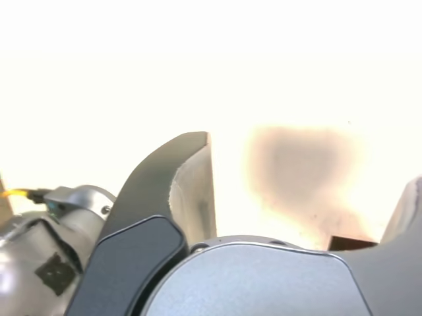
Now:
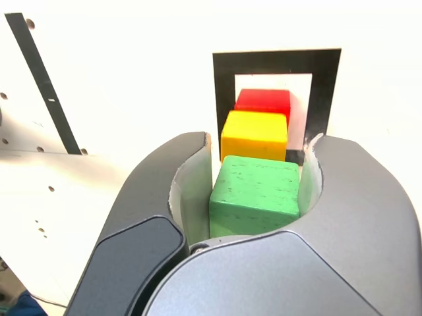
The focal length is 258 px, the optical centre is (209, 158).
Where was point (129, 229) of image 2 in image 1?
on the gripper
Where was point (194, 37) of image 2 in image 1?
[320, 225]
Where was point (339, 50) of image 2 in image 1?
out of view
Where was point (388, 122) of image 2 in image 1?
out of view
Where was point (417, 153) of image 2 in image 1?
out of view
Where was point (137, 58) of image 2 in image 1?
[270, 228]
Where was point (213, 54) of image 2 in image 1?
[332, 237]
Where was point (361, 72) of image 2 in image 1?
out of view
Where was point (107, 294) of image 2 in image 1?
on the gripper
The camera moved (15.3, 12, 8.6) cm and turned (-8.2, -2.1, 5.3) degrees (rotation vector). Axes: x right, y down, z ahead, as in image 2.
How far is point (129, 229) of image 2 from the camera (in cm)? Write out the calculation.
Same point in image 1: it moves with the camera, so can't triangulate
Depth by eye ≈ 7.1 cm
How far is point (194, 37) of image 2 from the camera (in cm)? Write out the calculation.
Same point in image 1: (320, 225)
Lens distortion: small
Corrected for the turn = (320, 225) rotated by (8.2, 2.1, -5.3) degrees = (333, 177)
Disparity in y = 177 − 37 = 140 px
Pixels from centre = 177 − 158 = 19 px
Depth = (focal length × move down − pixels from centre × move ahead) / disparity = (258 × 12 − 19 × 8.6) / 140 = (3096 − 163.4) / 140 = 2932.6 / 140 = 20.9 cm
